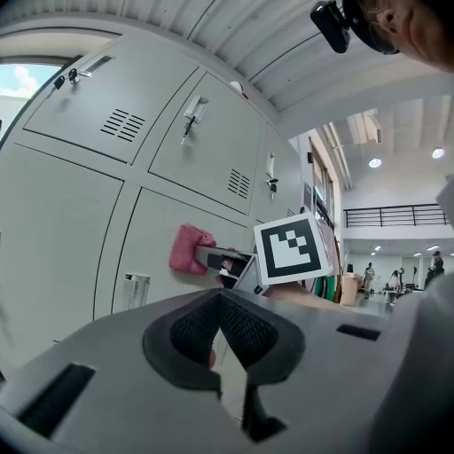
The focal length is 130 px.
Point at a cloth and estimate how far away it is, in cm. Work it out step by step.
Pixel: (191, 237)
Edge pixels: (185, 271), (200, 229)
Size in the image = √((200 - 185)² + (271 - 229)²) = 45 px
Actual size ≈ 7.8 cm
Distance = focal length × actual size / size in the image = 130 × 7.8 / 45 = 22.5 cm
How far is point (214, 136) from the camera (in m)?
0.295
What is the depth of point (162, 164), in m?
0.229
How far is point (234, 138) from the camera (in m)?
0.332
